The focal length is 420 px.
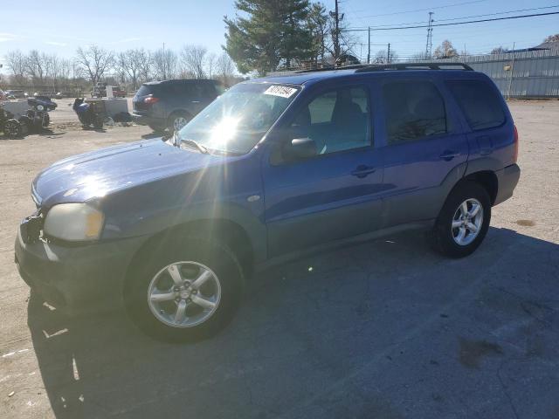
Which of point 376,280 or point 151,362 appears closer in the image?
point 151,362

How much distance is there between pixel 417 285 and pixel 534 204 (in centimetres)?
331

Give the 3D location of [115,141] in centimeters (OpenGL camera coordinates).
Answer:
(-504, 208, -1300)

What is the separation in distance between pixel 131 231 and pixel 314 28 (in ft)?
155

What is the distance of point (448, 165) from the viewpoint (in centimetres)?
392

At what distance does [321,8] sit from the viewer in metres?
49.2

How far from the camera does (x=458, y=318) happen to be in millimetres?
3258

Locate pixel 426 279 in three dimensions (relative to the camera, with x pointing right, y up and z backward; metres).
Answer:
(1.35, -0.65, -3.88)

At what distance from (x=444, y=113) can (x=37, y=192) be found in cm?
356

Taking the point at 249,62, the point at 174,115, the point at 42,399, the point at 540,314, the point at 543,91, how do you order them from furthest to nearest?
the point at 249,62, the point at 543,91, the point at 174,115, the point at 540,314, the point at 42,399

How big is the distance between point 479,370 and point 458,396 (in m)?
0.33

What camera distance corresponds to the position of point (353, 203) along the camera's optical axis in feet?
11.3

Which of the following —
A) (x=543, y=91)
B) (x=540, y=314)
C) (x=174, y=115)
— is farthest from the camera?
(x=543, y=91)

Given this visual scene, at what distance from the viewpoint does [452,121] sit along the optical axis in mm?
3982

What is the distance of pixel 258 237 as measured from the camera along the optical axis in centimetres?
310

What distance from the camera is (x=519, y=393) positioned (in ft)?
8.14

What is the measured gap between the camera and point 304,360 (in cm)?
280

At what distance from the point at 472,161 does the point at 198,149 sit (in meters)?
2.60

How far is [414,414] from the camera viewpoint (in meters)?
2.34

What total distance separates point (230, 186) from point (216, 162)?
0.22 m

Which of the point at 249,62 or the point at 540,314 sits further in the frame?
the point at 249,62

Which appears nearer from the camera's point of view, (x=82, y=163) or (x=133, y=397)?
(x=133, y=397)

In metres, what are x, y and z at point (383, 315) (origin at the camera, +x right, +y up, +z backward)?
(0.82, -0.83, -3.32)
